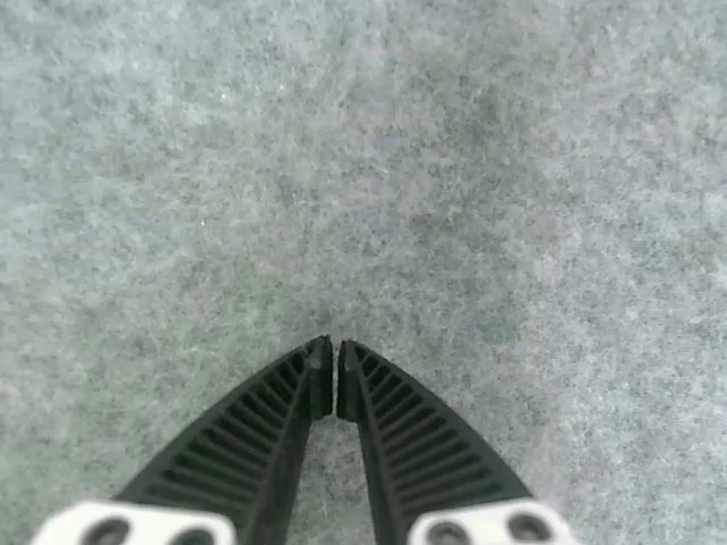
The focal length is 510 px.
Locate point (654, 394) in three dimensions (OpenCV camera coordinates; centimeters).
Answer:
(8.5, 3.7, 15.5)

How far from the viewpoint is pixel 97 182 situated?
12.7cm

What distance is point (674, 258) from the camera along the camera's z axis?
159 millimetres

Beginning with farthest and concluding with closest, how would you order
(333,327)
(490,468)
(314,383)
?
(333,327), (314,383), (490,468)

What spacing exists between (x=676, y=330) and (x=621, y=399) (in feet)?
0.091

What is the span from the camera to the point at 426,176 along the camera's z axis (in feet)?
0.471

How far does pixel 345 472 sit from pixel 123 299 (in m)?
0.072

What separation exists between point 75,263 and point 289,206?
53mm

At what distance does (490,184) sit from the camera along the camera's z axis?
14.7cm

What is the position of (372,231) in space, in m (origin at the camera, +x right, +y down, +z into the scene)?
(-0.001, -0.012, 0.140)

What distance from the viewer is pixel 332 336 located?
0.447 ft

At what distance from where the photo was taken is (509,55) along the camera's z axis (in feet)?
0.495

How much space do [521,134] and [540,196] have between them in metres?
0.019

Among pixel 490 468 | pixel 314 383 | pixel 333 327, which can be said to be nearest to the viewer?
pixel 490 468

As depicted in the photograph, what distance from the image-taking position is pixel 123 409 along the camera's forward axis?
0.125 metres

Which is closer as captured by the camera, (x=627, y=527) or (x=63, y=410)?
(x=63, y=410)

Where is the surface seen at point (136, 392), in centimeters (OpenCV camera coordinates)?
(-5.8, 2.9, 12.6)

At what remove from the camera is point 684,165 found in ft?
0.530

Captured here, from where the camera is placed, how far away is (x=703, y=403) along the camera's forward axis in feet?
0.522

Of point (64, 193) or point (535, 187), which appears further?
point (535, 187)

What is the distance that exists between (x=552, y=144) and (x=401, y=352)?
2.99 inches

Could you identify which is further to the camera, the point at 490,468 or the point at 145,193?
the point at 145,193

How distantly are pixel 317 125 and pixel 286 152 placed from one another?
0.011 m
